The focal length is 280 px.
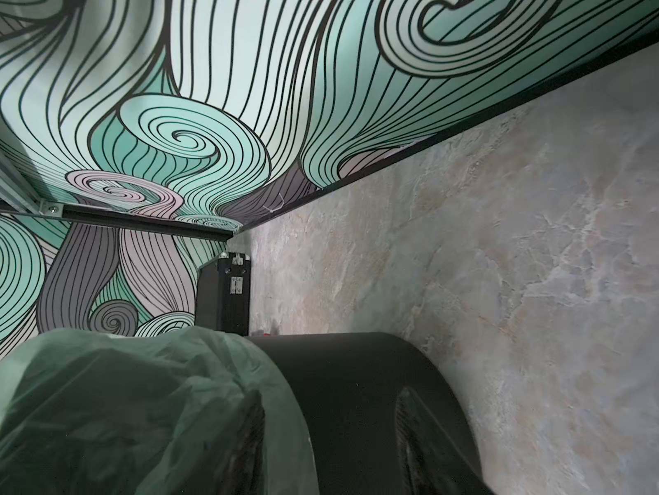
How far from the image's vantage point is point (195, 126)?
0.32m

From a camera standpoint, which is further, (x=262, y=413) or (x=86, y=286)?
(x=86, y=286)

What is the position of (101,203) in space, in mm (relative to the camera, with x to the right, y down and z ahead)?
(-489, -87, 583)

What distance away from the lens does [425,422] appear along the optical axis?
77mm

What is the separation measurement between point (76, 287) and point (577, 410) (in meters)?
0.82

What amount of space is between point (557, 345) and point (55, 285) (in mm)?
822

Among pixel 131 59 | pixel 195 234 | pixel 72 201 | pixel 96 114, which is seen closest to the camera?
pixel 131 59

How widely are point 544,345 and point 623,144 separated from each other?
4.79 inches

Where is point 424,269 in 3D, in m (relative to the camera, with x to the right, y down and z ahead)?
(0.087, 0.018, 0.256)

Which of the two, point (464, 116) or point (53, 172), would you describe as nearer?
point (464, 116)

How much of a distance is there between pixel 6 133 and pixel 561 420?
62.1 cm

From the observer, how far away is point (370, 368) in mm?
201

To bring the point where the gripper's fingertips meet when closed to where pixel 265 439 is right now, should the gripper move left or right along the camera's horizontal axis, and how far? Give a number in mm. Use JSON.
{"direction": "left", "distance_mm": 29}

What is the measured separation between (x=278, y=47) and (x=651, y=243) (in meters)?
0.26

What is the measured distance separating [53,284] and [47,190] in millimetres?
184

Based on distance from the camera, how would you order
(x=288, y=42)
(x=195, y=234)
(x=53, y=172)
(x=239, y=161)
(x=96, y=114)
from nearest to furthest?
(x=288, y=42) → (x=96, y=114) → (x=239, y=161) → (x=53, y=172) → (x=195, y=234)

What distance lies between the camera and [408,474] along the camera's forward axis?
79 mm

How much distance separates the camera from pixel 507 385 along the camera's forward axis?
0.19 meters

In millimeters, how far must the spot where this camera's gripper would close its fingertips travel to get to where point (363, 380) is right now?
102

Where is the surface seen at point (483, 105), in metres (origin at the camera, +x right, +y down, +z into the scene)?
(0.131, -0.112, 0.238)

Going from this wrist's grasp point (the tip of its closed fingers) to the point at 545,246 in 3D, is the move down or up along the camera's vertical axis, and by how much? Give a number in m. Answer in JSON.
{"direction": "up", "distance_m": 0.050}

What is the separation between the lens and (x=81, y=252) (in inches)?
23.68

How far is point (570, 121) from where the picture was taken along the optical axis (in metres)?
0.19

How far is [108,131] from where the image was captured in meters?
0.34

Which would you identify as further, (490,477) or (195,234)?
(195,234)

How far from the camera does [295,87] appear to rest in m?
0.25

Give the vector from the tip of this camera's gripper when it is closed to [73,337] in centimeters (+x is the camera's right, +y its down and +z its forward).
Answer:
(-11.2, -1.2, 2.5)
